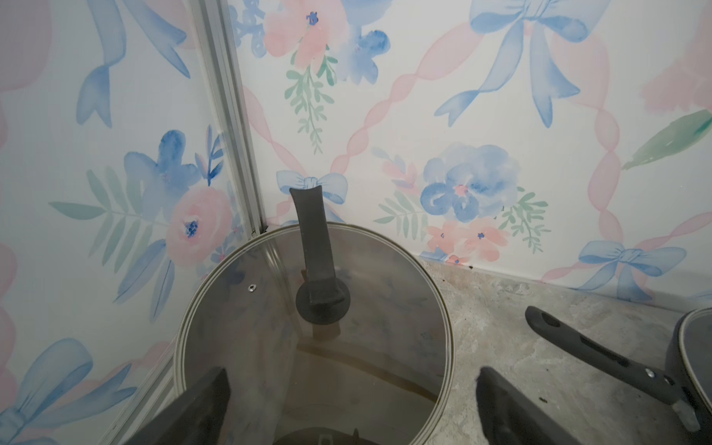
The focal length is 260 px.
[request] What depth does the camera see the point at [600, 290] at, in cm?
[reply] Depth: 50.0 centimetres.
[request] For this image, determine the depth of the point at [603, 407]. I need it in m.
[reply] Roughly 0.338 metres.
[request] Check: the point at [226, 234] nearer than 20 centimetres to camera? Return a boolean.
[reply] False
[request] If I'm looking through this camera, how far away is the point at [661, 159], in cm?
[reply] Looks like 36.7 centimetres.
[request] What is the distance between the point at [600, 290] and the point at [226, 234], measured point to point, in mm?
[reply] 725 millimetres
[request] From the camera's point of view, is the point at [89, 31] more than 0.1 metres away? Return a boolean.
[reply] True
